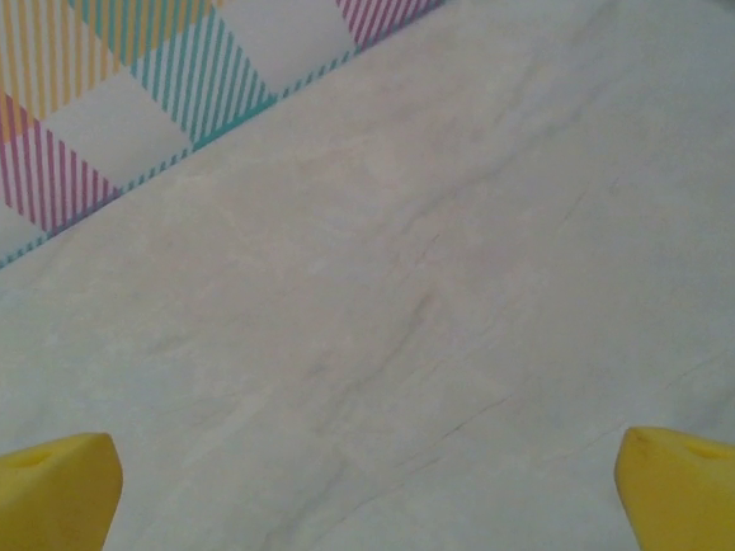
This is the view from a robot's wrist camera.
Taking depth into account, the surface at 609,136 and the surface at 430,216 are 11.1 centimeters apart.
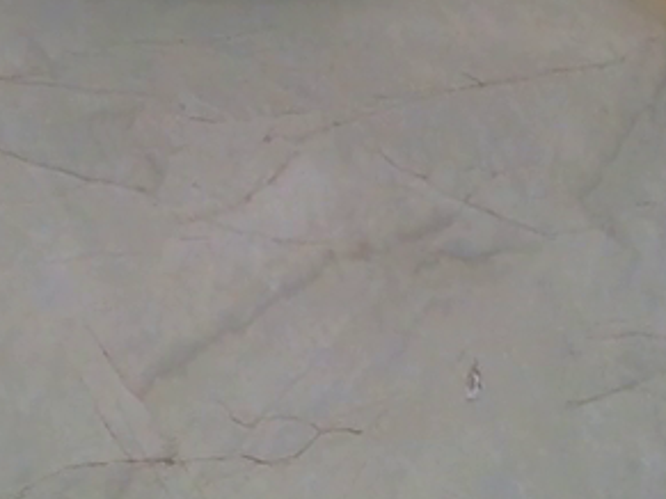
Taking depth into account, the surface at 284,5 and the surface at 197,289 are 8.9 centimeters apart.
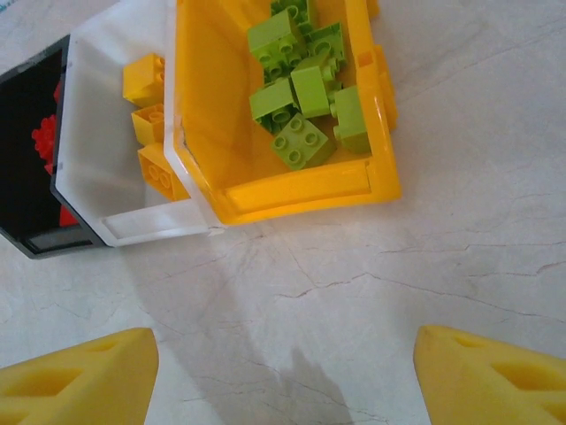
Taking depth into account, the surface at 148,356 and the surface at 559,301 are 19.7 centimeters apart.
